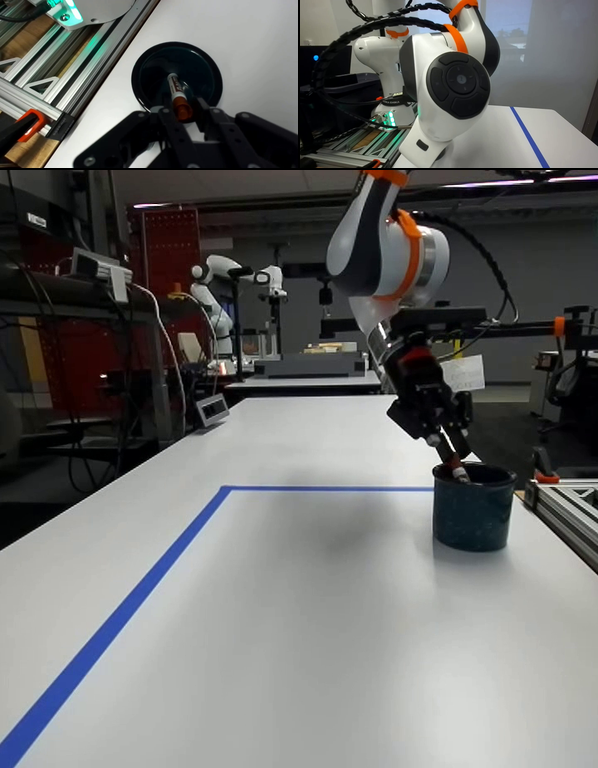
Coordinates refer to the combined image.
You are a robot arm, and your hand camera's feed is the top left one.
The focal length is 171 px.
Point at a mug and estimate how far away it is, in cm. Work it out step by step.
Position in the image: (137, 77)
Opposite edges: (131, 78), (219, 72)
Apparent size = sqrt((219 - 131)^2 + (78 - 72)^2) = 88 px
Real size ≈ 10.3 cm
Depth = focal length * real size / apparent size = 171 * 10.3 / 88 = 20.0 cm
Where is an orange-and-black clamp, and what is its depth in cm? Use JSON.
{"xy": [32, 126], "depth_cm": 21.7}
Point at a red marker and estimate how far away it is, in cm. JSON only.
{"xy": [178, 89], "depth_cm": 20.1}
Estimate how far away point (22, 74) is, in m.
0.260
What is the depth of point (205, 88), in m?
0.217
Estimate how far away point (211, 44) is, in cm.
32.4
